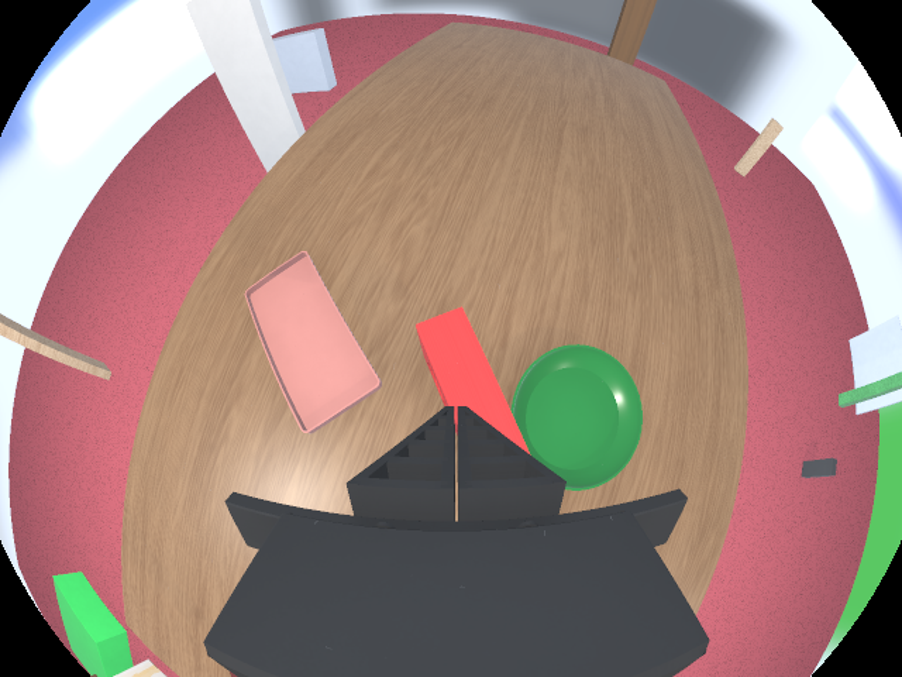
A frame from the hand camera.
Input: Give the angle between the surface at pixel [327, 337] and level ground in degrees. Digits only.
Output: 0
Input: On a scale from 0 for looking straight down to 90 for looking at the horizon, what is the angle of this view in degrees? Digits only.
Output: 19
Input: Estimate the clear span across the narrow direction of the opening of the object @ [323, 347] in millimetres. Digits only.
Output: 82
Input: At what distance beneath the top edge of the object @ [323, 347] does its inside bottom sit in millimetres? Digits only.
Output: 9
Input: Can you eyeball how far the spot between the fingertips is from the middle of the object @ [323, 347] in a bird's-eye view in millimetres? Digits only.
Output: 169
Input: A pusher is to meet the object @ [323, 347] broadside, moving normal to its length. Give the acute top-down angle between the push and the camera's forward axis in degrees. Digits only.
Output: 55
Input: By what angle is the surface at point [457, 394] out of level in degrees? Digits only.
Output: 0
